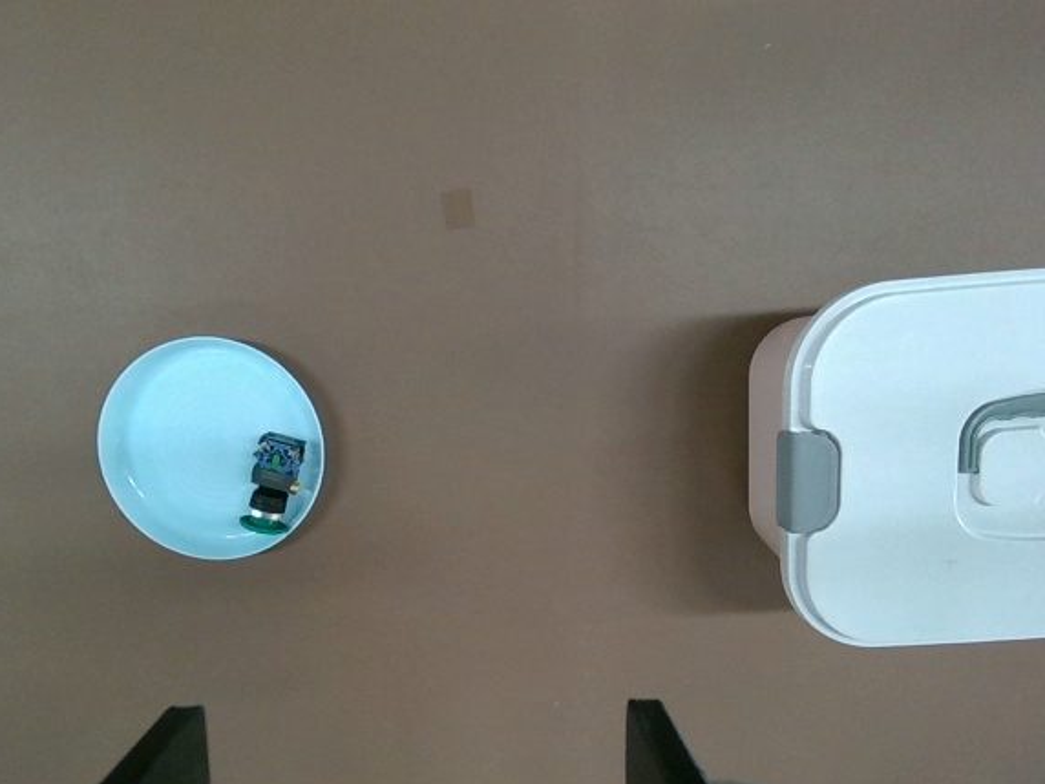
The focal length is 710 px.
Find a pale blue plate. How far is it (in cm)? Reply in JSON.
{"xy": [190, 406], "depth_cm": 58.2}
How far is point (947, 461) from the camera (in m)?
0.43
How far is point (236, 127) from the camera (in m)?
0.54
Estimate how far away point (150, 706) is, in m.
0.64
